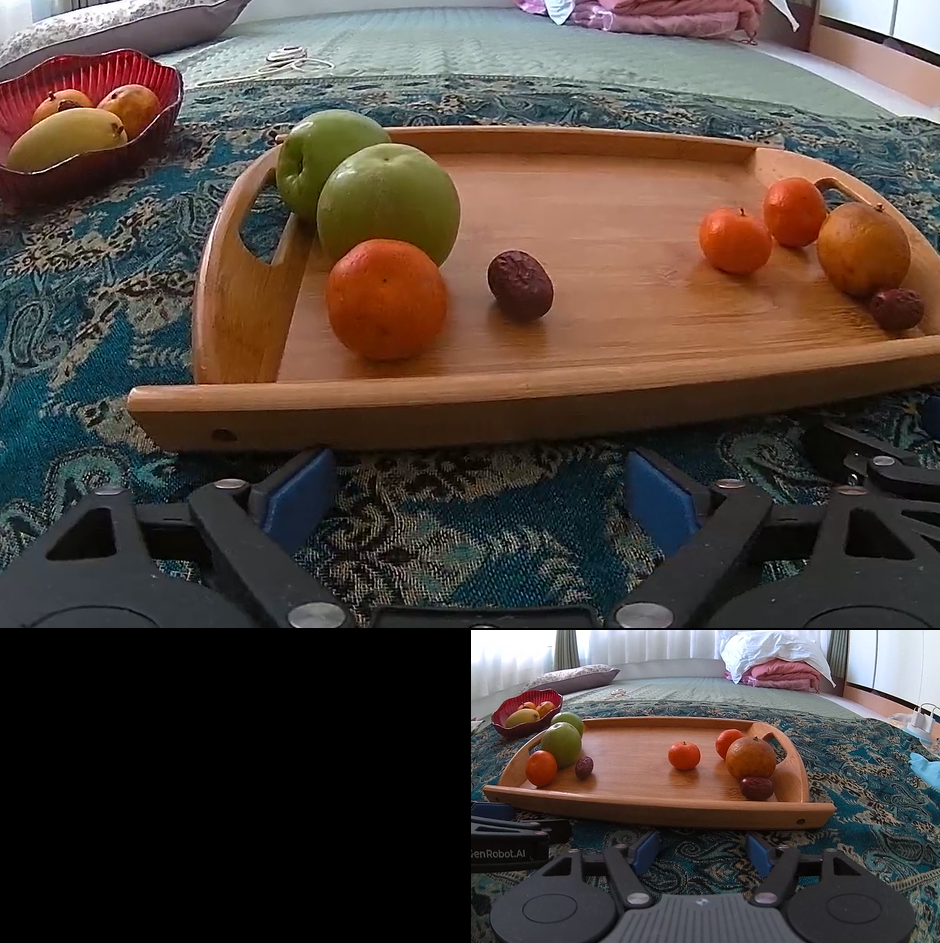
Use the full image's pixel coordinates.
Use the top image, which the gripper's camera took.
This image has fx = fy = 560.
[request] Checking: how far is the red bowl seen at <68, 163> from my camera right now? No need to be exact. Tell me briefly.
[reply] Estimated at 31 cm.
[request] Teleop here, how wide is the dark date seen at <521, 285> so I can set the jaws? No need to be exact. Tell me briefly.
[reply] The dark date seen at <521, 285>: about 2 cm.
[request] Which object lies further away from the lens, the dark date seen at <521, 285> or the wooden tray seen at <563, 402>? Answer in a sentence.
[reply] The farther one is the dark date.
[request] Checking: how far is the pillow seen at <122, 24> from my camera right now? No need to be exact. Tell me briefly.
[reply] Roughly 92 cm.
